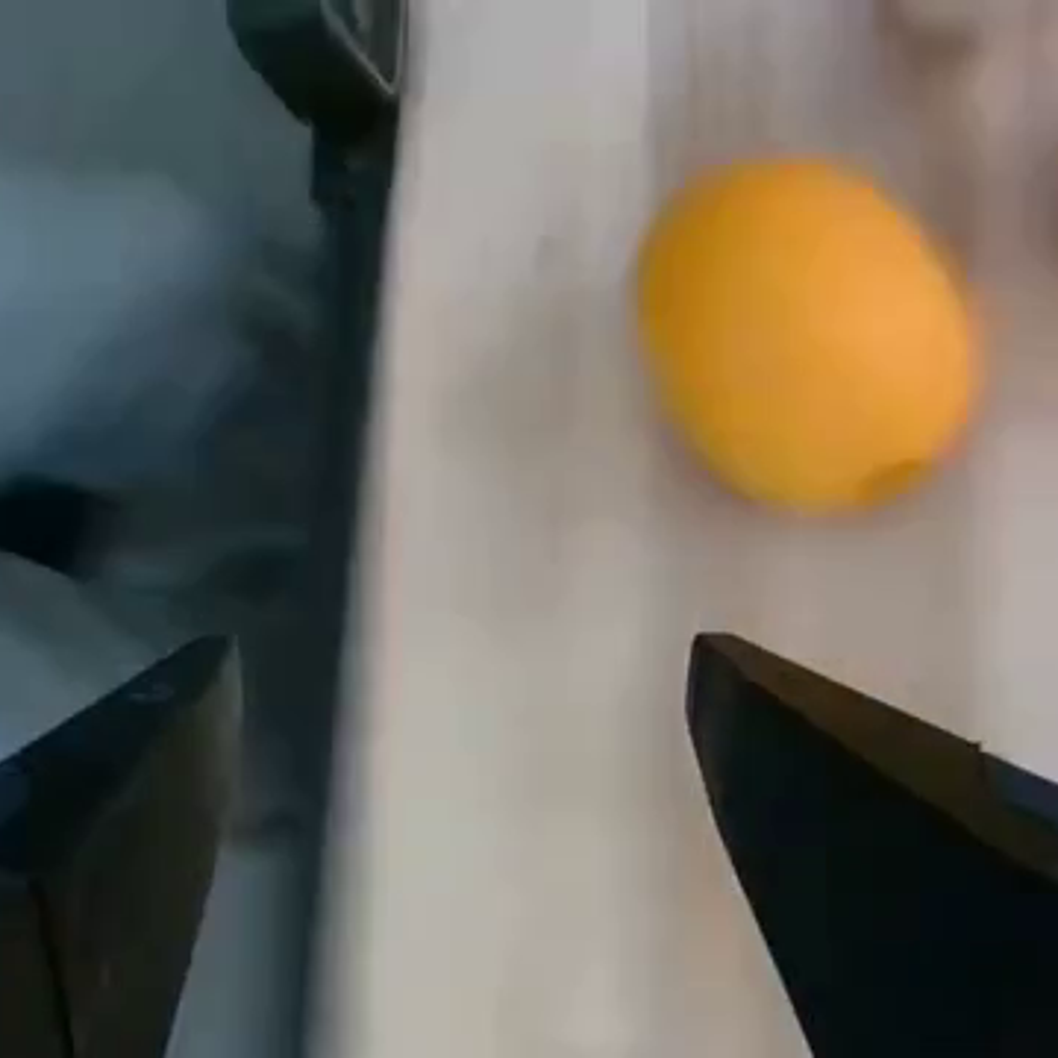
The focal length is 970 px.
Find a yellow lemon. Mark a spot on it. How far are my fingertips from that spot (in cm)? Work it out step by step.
Where the fingertips would meet: pixel (493, 688), depth ≈ 10.9 cm
Yellow lemon: pixel (809, 336), depth ≈ 17.3 cm
Forward = object depth - fingertip depth = 17.3 - 10.9 = 6.4 cm
Right of the fingertips ≈ 6.3 cm
Down from the fingertips ≈ -5.3 cm
Distance = sqrt(forward^2 + right^2 + down^2) = sqrt(6.4^2 + 6.3^2 + (-5.3)^2) = 10.4 cm
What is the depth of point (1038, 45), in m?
0.210
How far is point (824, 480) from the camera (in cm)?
18.3
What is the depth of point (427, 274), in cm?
25.4
